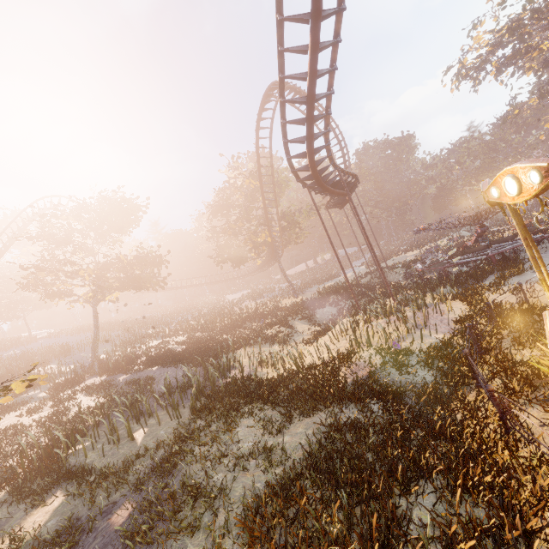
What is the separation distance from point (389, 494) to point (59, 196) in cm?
4664

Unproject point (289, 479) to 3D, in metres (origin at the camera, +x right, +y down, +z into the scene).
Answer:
(0.31, 4.19, 5.59)

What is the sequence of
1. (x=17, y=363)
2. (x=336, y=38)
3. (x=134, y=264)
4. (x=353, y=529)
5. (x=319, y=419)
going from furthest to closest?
(x=17, y=363) > (x=134, y=264) > (x=336, y=38) > (x=319, y=419) > (x=353, y=529)

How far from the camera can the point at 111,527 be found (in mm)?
6051

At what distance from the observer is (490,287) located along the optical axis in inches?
580

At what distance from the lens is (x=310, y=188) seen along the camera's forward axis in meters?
17.9

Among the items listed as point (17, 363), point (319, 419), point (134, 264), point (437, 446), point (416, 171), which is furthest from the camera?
point (416, 171)

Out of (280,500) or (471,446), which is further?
(471,446)

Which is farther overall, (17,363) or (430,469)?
(17,363)

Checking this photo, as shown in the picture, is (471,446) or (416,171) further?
(416,171)

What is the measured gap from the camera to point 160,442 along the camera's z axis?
865cm

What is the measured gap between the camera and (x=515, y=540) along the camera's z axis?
3541mm

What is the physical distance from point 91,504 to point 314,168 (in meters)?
15.0

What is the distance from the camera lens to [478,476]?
16.7 feet

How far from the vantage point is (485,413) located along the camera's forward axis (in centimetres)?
698

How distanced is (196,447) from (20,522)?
15.3 ft

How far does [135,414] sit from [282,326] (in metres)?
13.4

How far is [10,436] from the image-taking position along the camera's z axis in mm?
13289

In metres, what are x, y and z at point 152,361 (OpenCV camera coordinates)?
(-9.49, 6.76, 21.31)

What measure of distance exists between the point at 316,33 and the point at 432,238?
4299cm

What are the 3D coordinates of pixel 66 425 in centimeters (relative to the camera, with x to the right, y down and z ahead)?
(-954, 695, 1259)

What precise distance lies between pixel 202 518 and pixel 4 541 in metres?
5.70

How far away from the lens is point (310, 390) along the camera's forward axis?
33.5 feet
